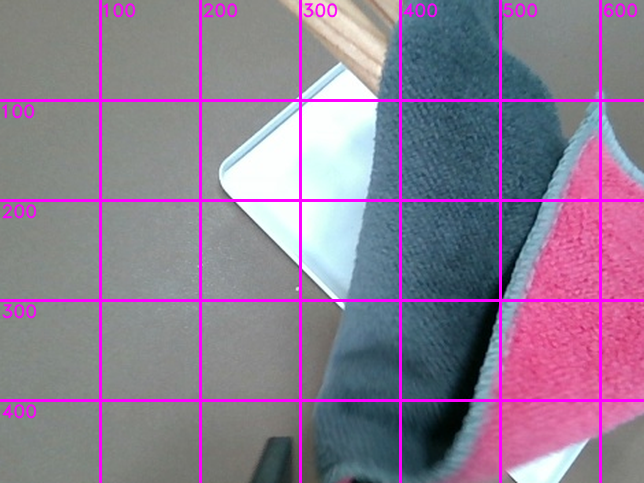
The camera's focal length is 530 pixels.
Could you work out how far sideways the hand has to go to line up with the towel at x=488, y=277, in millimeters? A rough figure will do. right by 41
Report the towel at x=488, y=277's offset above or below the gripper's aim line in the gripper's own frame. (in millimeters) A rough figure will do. up by 63
